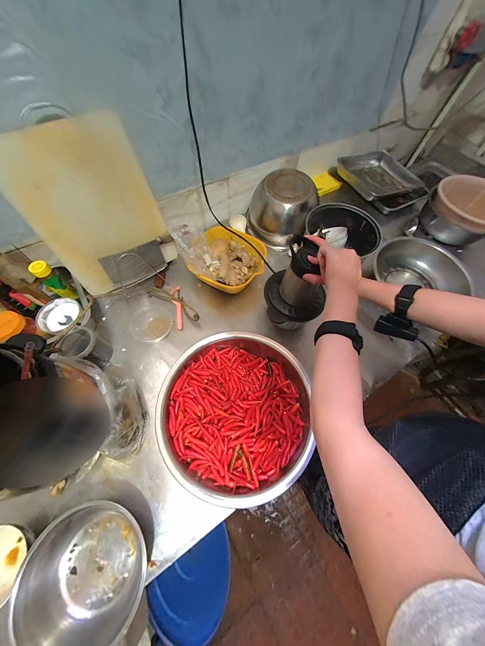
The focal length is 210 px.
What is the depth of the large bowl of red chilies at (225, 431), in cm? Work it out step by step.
Edges: (234, 333), (234, 508)
Real span ≈ 38.4 cm
Apparent span = 508 - 333 = 175 px
Depth = focal length × real span / apparent span = 210 × 38.4 / 175 = 46.1 cm
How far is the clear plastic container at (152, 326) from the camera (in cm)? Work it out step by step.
Edges: (129, 324), (174, 324)
Real span ≈ 12.4 cm
Apparent span = 174 - 129 = 45 px
Depth = focal length × real span / apparent span = 210 × 12.4 / 45 = 57.9 cm
